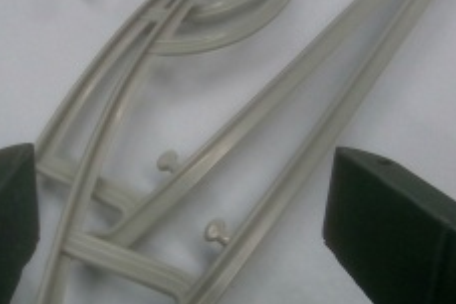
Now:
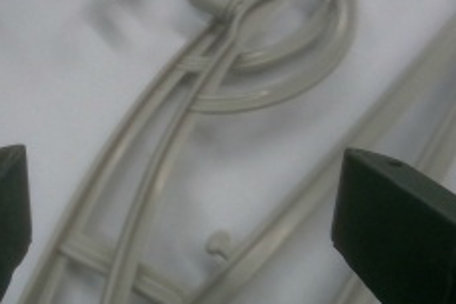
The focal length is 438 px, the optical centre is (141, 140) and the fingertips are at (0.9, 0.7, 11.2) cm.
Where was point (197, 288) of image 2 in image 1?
[147, 196]
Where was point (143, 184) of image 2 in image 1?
[105, 113]
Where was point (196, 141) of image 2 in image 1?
[153, 78]
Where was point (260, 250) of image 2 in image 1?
[201, 166]
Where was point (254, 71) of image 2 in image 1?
[210, 20]
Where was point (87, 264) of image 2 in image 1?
[58, 179]
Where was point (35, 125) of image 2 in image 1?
[15, 70]
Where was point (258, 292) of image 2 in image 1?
[198, 199]
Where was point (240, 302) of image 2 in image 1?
[183, 207]
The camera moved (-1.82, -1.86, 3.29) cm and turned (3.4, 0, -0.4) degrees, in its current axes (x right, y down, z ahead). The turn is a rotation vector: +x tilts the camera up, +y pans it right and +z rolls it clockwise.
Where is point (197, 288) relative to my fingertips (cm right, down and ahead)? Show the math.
Match in image 1: (147, 196)
Lens distortion: small
Without the rotation = (147, 196) rotated by (-3.4, 0, 0.4) degrees = (147, 223)
Shift in y = 223 - 288 = -65 px
Pixels from centre = 223 - 140 = 83 px
Depth = (focal length × move down - pixels from centre × move ahead) / shift = (438 × (-1.86) - 83 × 3.29) / (-65) = (-814.68 - 273.07) / (-65) = -1087.75 / (-65) = 16.7 cm
Right of the camera = (x - centre x) × depth / focal length = (197 - 141) × 16.7 / 438 = 2.1 cm
Down from the camera = (y - centre y) × depth / focal length = (288 - 140) × 16.7 / 438 = 5.6 cm
From the fingertips = (right, down, depth) - fingertips = (2.1, 5.6, 16.7) - (0.9, 0.7, 11.2) = (1.2, 4.9, 5.5) cm
Between the fingers? no
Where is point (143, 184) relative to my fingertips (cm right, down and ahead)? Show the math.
Match in image 1: (105, 113)
Lens distortion: small
Without the rotation = (105, 113) rotated by (-3.4, 0, 0.4) degrees = (105, 139)
Shift in y = 139 - 184 = -45 px
Pixels from centre = 139 - 140 = -1 px
Depth = (focal length × move down - pixels from centre × move ahead) / shift = (438 × (-1.86) - (-1) × 3.29) / (-45) = (-814.68 - (-3.29)) / (-45) = -811.39 / (-45) = 18.0 cm
Right of the camera = (x - centre x) × depth / focal length = (143 - 141) × 18.0 / 438 = 0.1 cm
Down from the camera = (y - centre y) × depth / focal length = (184 - 140) × 18.0 / 438 = 1.8 cm
From the fingertips = (right, down, depth) - fingertips = (0.1, 1.8, 18.0) - (0.9, 0.7, 11.2) = (-0.8, 1.1, 6.8) cm
Between the fingers? no
